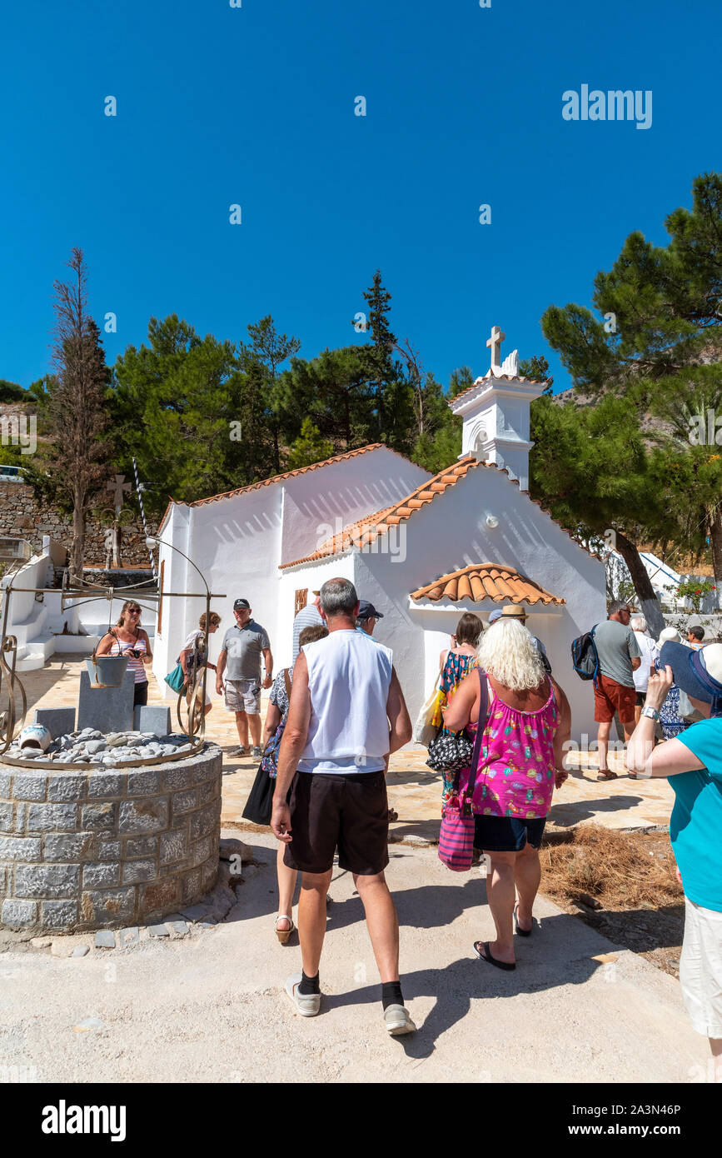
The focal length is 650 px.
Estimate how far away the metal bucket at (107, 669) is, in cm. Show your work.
Edges: (86, 667), (127, 667)
Physical span ≈ 27.5 cm
Span in pixels = 127 − 86 = 41 px
Depth = focal length × physical span / span in pixels = 650 × 27.5 / 41 = 436.0 cm
